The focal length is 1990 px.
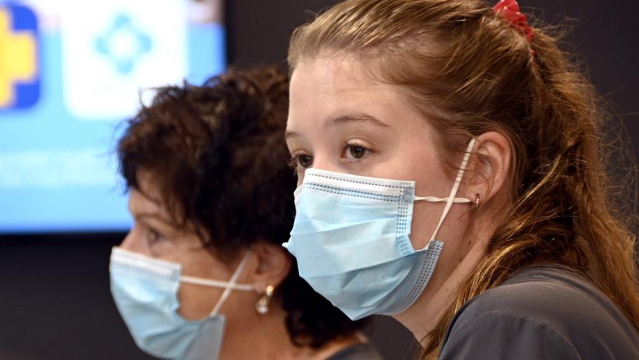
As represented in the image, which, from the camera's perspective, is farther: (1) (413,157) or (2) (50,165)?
(2) (50,165)

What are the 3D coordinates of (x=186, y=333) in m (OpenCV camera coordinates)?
(-0.24, 0.27, 3.56)

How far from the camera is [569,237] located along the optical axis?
90.3 inches

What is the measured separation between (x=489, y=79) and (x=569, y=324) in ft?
1.90

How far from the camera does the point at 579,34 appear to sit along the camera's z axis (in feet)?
21.7

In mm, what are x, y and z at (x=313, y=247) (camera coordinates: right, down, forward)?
(-7, 86, 2525)

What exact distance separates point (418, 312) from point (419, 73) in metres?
0.31

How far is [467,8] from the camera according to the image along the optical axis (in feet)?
8.14

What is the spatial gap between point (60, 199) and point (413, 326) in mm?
3446

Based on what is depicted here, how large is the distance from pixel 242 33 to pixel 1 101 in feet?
2.72

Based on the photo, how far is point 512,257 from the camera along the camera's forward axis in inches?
86.0

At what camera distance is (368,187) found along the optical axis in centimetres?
239

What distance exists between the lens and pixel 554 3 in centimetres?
656

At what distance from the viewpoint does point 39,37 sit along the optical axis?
5.90 meters

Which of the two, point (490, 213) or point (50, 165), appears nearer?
point (490, 213)

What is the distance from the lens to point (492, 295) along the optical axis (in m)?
1.92

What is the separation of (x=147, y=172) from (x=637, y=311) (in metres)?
1.44

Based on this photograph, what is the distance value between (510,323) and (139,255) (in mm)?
1802

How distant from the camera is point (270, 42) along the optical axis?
20.6ft

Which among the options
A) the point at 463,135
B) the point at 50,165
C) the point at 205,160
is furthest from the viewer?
the point at 50,165

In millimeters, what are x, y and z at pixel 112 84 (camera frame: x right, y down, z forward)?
(-612, -282, 5890)

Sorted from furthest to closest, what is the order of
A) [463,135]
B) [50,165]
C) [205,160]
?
[50,165] → [205,160] → [463,135]

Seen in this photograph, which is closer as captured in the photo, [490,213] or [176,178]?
[490,213]
